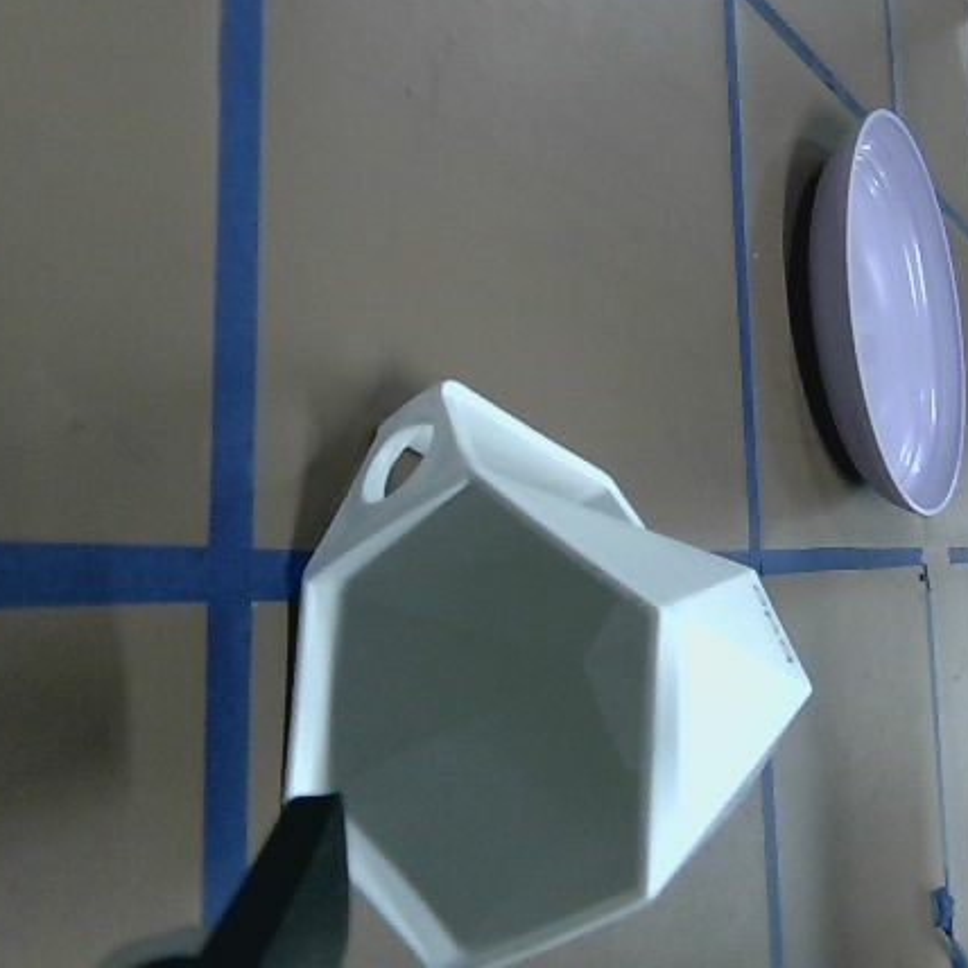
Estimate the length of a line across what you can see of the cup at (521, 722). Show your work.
Actual size ≈ 8.8 cm
Endpoints: (307, 579), (700, 841)
Size in the image = √((700 - 307)² + (841 - 579)²) = 472 px
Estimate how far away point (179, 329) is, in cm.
18.8
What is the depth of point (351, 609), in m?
0.200
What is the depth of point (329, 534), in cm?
20.9
